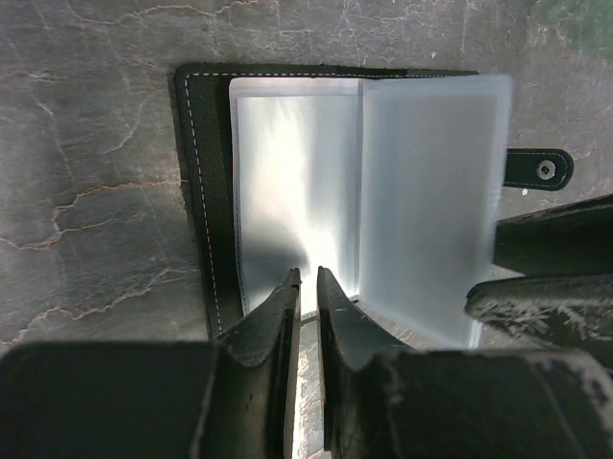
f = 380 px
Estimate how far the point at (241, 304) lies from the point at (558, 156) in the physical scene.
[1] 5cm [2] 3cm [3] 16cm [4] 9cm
3
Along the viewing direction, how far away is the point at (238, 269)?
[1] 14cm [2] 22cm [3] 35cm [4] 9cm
1
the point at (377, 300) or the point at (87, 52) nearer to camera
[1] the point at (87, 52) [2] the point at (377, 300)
1
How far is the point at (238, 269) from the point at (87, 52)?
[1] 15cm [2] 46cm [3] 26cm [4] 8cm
4
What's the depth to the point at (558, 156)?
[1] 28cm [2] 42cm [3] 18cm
3
